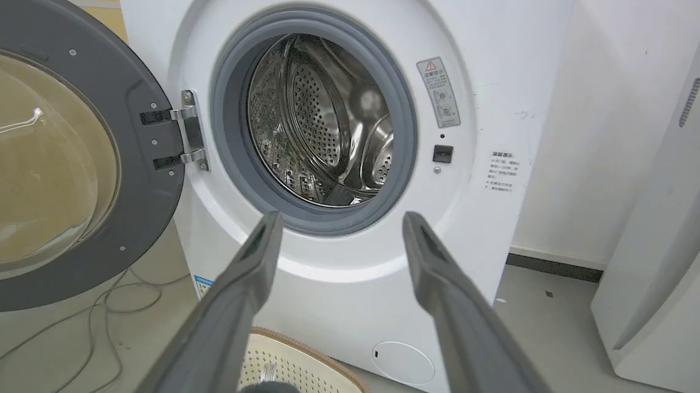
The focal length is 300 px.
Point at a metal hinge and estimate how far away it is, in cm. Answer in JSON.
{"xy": [184, 115], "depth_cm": 49.4}
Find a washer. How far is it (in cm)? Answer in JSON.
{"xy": [331, 106], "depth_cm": 80.0}
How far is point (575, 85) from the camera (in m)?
0.679
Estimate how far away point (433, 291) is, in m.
0.084
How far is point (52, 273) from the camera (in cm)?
46.4
